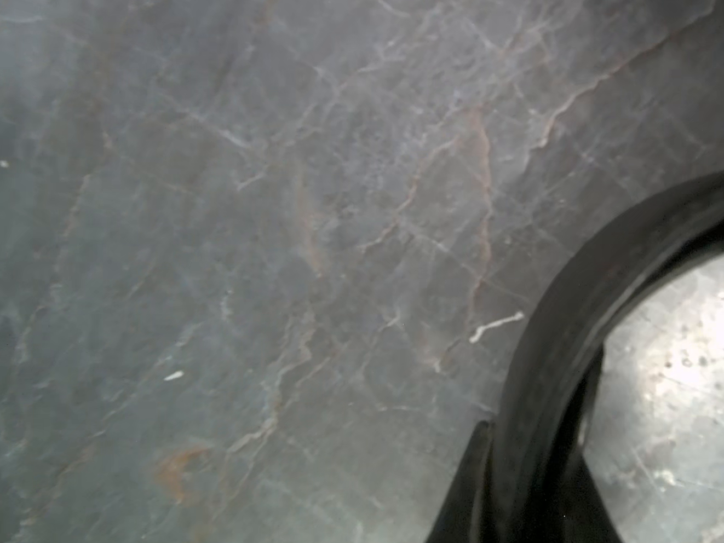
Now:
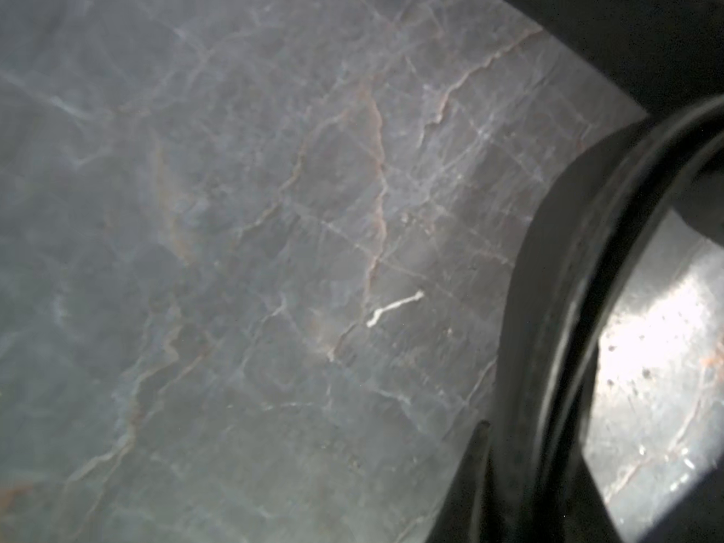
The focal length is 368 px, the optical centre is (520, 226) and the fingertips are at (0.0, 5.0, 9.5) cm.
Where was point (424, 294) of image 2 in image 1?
[523, 315]
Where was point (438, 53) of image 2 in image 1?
[545, 78]
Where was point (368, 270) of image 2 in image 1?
[473, 288]
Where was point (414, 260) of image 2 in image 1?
[516, 282]
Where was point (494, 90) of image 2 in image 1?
[600, 112]
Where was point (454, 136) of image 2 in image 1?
[558, 160]
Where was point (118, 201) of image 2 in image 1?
[268, 218]
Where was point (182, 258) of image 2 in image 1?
[316, 270]
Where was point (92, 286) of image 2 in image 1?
[248, 290]
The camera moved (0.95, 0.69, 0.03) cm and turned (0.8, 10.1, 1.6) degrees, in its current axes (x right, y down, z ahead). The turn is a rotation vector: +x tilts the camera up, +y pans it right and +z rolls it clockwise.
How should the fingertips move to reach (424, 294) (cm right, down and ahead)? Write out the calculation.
In image 1: (523, 315)
Lens distortion: small
With the camera's turn undone = (523, 315) rotated by (-0.8, -10.1, -1.6) degrees = (460, 323)
Parallax in x = 460 − 424 = 36 px
Pixels from centre = 460 − 520 = -60 px
Depth = (focal length × move right − pixels from centre × move ahead) ÷ parallax = (368 × 0.95 − (-60) × 0.03) ÷ 36 = (349.6 − (-1.8)) ÷ 36 = 351.4 ÷ 36 = 9.8 cm
Right of the camera = (x − centre x) × depth ÷ focal length = (424 − 520) × 9.8 ÷ 368 = -2.6 cm
Down from the camera = (y − centre y) × depth ÷ focal length = (294 − 226) × 9.8 ÷ 368 = 1.8 cm
From the fingertips = (right, down, depth) − fingertips = (-2.6, 1.8, 9.8) − (0.0, 5.0, 9.5) = (-2.6, -3.2, 0.3) cm
Would the fingertips close on that exact spot? no
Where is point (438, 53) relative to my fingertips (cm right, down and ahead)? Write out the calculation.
In image 1: (545, 78)
Lens distortion: small
With the camera's turn undone = (545, 78) rotated by (-0.8, -10.1, -1.6) degrees = (476, 84)
Parallax in x = 476 − 438 = 38 px
Pixels from centre = 476 − 520 = -44 px
Depth = (focal length × move right − pixels from centre × move ahead) ÷ parallax = (368 × 0.95 − (-44) × 0.03) ÷ 38 = (349.6 − (-1.32)) ÷ 38 = 350.92 ÷ 38 = 9.2 cm
Right of the camera ≈ -2.1 cm
Down from the camera ≈ -4.1 cm
From the fingertips = (right, down, depth) − fingertips = (-2.1, -4.1, 9.2) − (0.0, 5.0, 9.5) = (-2.1, -9.1, -0.3) cm
Would the fingertips close on that exact spot? no
